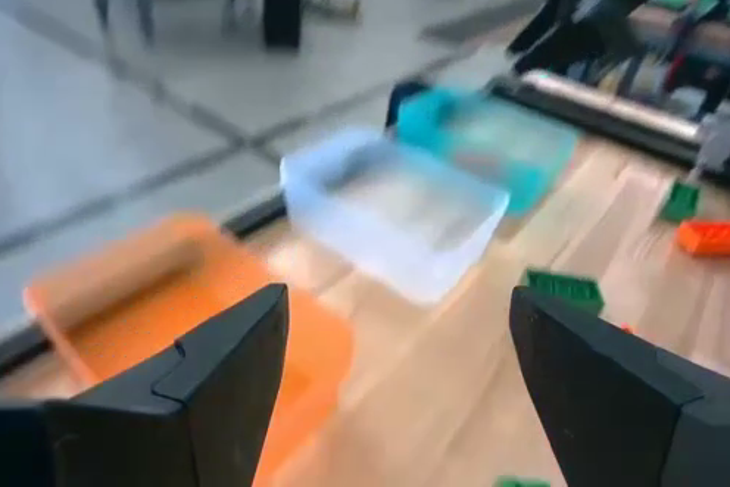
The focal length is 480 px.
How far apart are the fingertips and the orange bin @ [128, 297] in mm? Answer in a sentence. The gap between the jaw tips and the orange bin @ [128, 297] is about 321 mm.
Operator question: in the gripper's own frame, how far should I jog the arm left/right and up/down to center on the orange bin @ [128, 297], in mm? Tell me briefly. The gripper should go 193 mm left and 120 mm down.
